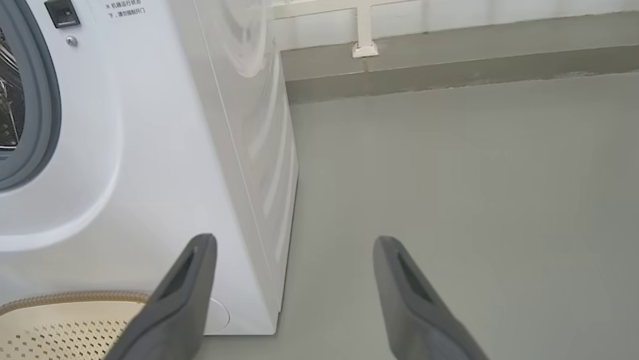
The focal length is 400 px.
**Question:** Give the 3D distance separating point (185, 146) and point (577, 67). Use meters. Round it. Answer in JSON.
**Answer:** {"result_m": 1.02}

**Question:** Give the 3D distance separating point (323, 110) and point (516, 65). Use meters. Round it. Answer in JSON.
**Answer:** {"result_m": 0.48}

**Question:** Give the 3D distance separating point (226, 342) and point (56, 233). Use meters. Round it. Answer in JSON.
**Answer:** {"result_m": 0.26}

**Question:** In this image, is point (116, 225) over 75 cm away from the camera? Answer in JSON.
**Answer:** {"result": false}

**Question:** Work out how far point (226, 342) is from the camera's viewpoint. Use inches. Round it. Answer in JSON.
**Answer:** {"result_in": 21}

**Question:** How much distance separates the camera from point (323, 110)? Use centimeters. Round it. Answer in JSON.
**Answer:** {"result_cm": 101}

